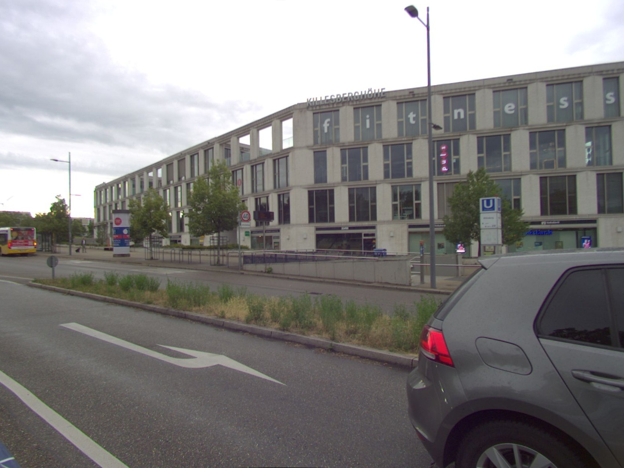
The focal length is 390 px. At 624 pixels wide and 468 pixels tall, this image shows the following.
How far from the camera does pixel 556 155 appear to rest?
43.8 m

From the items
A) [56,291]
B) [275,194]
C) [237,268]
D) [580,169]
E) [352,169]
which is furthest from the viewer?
[352,169]

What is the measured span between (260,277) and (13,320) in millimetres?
12445

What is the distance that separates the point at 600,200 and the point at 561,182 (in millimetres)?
3250

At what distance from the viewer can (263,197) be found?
4472 centimetres

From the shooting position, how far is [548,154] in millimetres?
44269

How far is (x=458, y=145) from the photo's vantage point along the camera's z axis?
3756cm

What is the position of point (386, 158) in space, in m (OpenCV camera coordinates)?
(7.33, -7.30, 39.34)

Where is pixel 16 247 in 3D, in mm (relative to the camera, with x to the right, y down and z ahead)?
(-30867, 1374, 38519)

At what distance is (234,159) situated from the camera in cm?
4876

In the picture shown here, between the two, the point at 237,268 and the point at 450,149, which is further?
the point at 450,149

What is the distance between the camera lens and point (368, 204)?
3931cm

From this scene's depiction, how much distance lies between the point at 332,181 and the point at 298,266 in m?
22.4

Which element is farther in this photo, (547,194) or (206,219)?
(547,194)

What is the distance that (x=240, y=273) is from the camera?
65.4 ft

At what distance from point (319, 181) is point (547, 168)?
2034cm

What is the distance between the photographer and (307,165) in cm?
4046

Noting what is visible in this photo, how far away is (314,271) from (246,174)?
31208 millimetres

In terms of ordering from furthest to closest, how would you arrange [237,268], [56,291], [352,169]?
[352,169], [237,268], [56,291]

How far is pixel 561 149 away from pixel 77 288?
1521 inches

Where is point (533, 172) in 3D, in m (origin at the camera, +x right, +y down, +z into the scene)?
(19.35, -5.23, 35.71)

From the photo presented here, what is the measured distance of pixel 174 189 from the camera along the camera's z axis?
2431 inches
